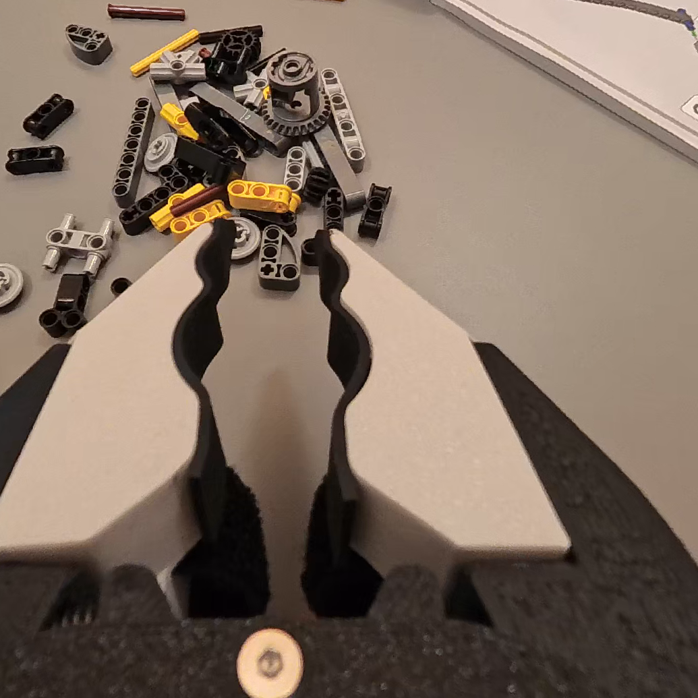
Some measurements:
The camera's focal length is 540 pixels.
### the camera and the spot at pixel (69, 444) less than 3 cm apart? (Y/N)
N.

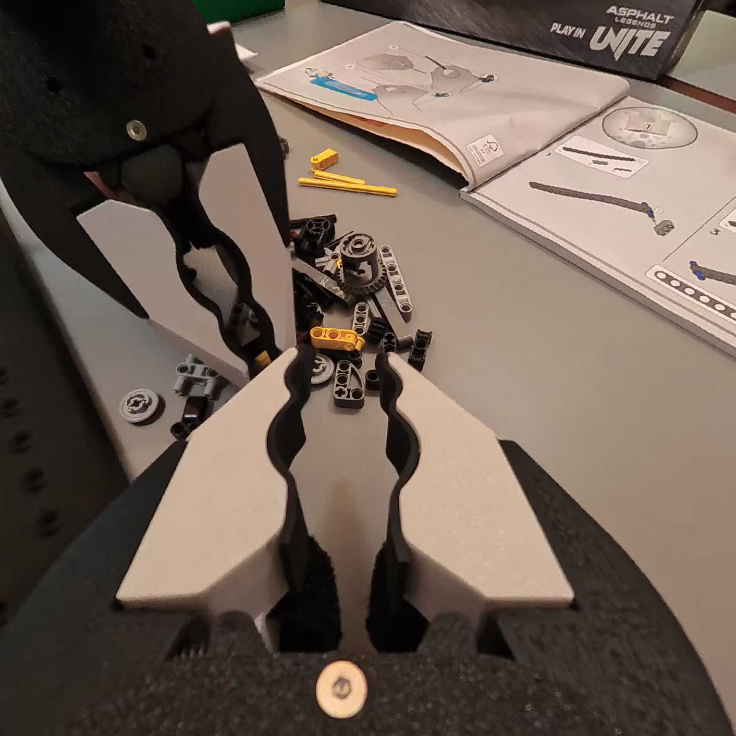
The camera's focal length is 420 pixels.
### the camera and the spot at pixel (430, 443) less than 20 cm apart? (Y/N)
Y.

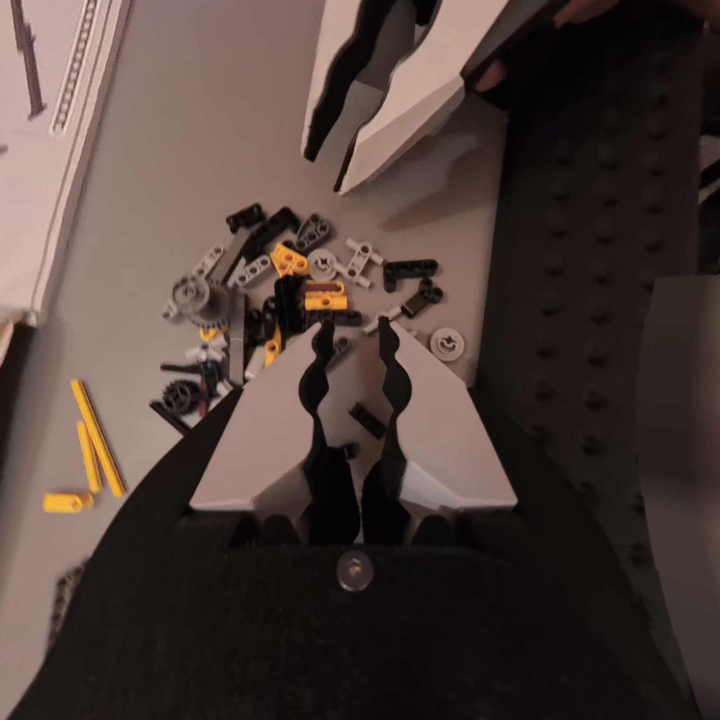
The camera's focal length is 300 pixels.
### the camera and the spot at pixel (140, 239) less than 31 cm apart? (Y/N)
Y.

